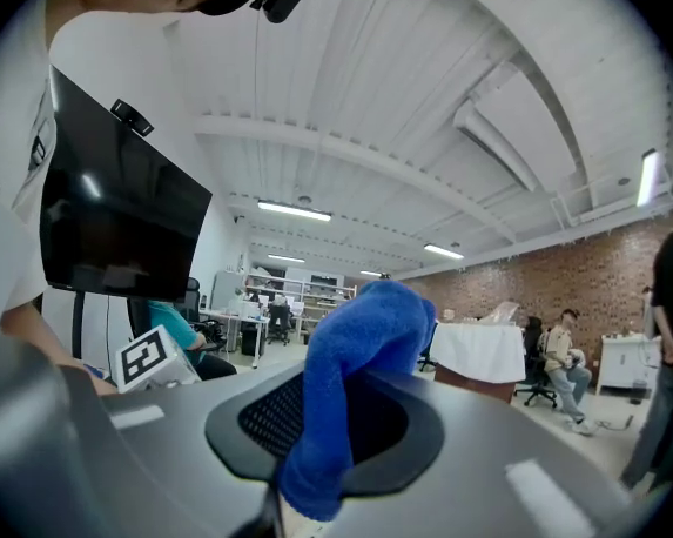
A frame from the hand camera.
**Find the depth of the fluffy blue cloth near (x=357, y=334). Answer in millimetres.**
82 mm

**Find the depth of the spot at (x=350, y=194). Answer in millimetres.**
2833 mm

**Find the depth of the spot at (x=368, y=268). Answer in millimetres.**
5354 mm

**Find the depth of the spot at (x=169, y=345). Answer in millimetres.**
117 mm

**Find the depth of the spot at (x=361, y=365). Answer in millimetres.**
81 mm

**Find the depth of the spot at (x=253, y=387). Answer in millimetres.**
59 mm

